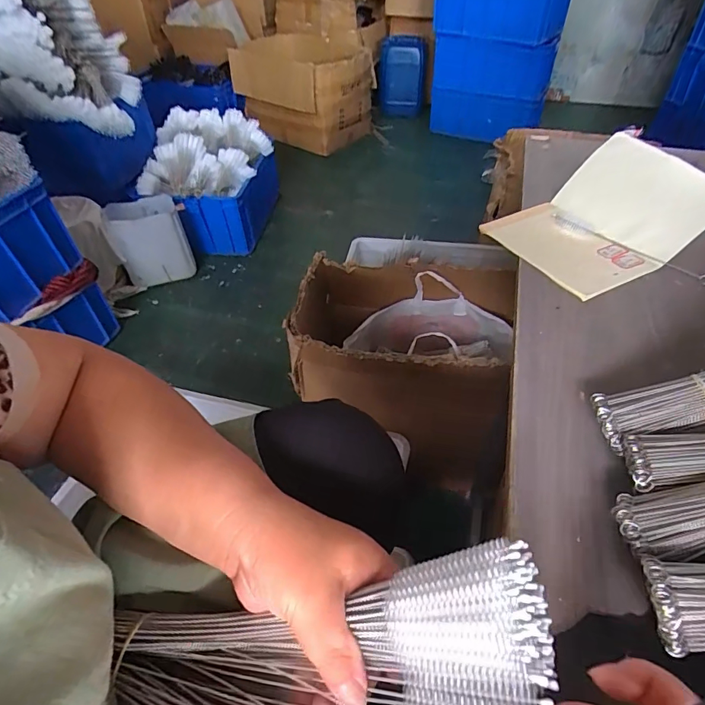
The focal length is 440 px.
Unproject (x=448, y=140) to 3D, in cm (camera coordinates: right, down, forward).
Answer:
(55.2, -120.3, 255.2)

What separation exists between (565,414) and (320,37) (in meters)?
2.54

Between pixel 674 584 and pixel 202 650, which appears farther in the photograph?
pixel 202 650

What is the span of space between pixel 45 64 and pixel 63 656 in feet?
5.49

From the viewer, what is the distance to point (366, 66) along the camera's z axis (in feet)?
7.46

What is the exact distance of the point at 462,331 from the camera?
3.284ft

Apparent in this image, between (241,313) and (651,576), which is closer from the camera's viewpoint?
(651,576)

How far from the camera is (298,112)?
224.1cm

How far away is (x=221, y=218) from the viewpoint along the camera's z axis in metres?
1.66

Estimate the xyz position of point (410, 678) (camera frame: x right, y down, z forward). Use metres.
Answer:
(0.029, 0.162, 0.210)

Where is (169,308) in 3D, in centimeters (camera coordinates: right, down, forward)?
(-63.8, -15.2, 159.9)

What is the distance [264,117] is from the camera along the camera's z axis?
2.42 m

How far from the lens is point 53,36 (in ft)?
4.57

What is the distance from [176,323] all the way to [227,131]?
786 mm

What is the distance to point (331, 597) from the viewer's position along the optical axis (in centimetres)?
22.2

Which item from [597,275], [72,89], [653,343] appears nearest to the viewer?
[653,343]

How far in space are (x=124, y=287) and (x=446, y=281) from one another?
46.29 inches

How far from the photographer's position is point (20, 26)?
1.29 metres

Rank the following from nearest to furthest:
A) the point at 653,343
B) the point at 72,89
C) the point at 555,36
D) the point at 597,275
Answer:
the point at 653,343 < the point at 597,275 < the point at 72,89 < the point at 555,36

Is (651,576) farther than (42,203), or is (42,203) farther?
(42,203)

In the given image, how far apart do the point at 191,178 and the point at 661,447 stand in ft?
5.55

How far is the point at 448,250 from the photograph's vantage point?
1.39m

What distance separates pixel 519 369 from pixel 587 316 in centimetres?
11.5
